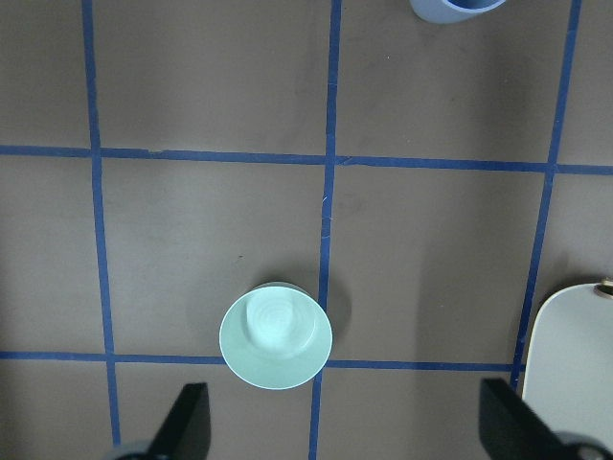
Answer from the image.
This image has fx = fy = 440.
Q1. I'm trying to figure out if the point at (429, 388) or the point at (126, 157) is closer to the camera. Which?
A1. Should be the point at (126, 157).

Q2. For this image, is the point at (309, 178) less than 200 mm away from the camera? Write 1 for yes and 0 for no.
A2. 0

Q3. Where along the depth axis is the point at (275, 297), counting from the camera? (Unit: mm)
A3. 500 mm or so.

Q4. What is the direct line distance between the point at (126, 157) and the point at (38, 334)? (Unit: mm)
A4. Around 236 mm, point to point.

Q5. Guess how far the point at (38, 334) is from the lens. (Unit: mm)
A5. It's about 508 mm away.

